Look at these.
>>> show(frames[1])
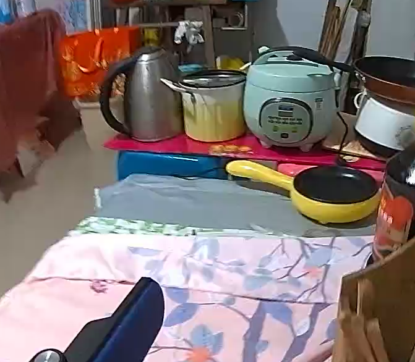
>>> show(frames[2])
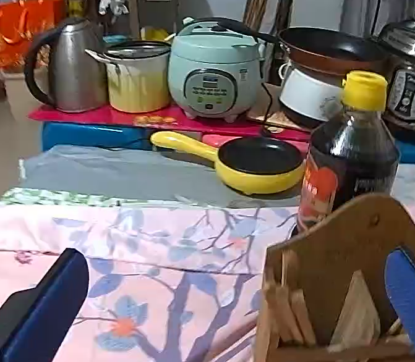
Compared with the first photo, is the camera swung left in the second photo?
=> no
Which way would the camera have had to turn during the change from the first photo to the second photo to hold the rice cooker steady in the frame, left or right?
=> left
